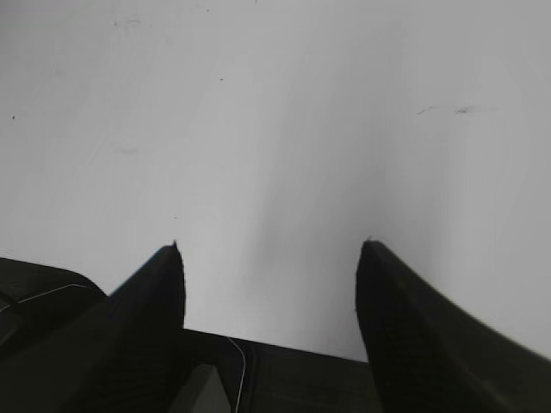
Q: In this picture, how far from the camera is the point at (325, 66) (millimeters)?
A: About 298 mm from the camera.
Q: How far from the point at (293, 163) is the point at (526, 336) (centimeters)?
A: Around 18.5 cm.
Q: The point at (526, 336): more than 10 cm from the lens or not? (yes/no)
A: yes
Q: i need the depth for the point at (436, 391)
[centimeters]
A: 7.2 cm.
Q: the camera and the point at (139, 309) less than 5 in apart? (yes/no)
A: yes
